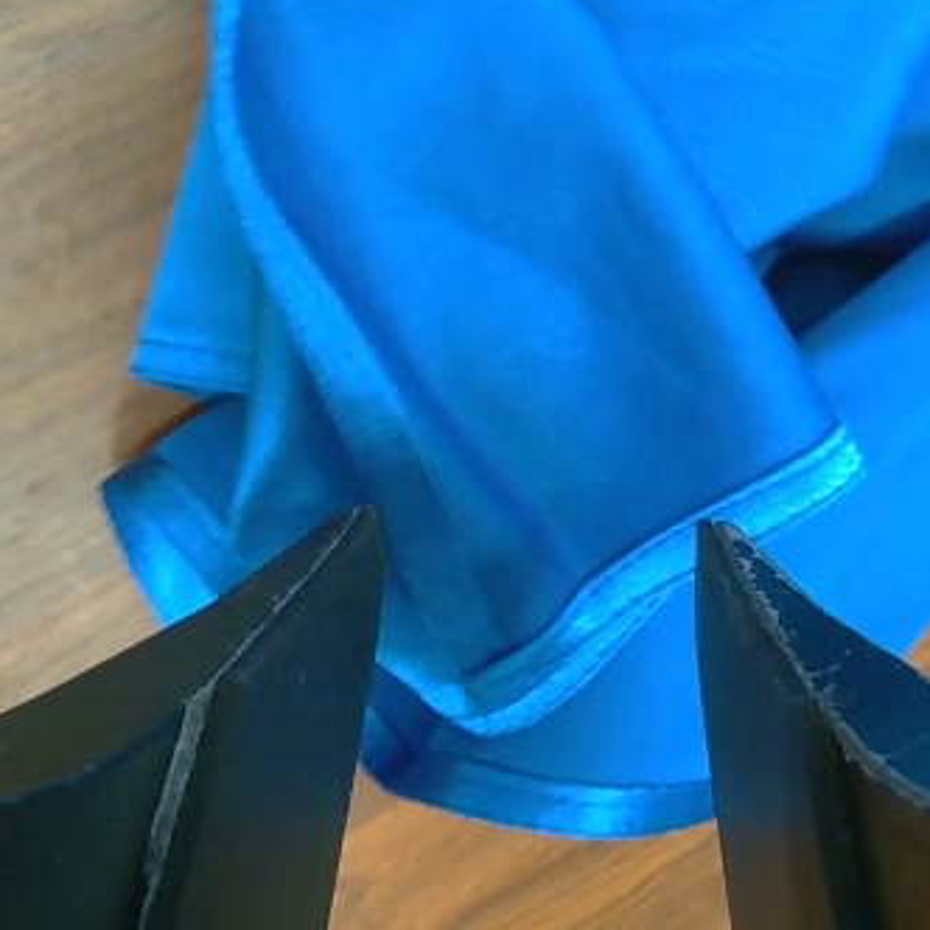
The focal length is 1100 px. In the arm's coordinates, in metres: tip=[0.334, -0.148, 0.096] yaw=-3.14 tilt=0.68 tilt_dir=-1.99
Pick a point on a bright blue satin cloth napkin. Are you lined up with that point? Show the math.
Bright blue satin cloth napkin: at (766, 93)
Where the gripper would land if lowered straight down: (501, 491)
Error right in the picture ≈ 0.047 m
Error up in the picture ≈ 0.059 m
Picture right, in the arm's axes = (cos(yaw), sin(yaw)) = (cos(-3.14), sin(-3.14)) = (-1.000, -0.002)
Picture up, in the arm's axes = (-sin(yaw), cos(yaw)) = (0.002, -1.000)
Move = error right · picture right + error up · picture up = 0.047 · (-1.000, -0.002) + 0.059 · (0.002, -1.000) = (-0.047, -0.059) m
New position = tip + move = (0.334, -0.148) + (-0.047, -0.059) = (0.287, -0.207) m
Distance to move = √((-0.047)² + (-0.059)²) = 0.075 m
Lined up (within 0.02 m)? 0.075 ≥ 0.02, so no
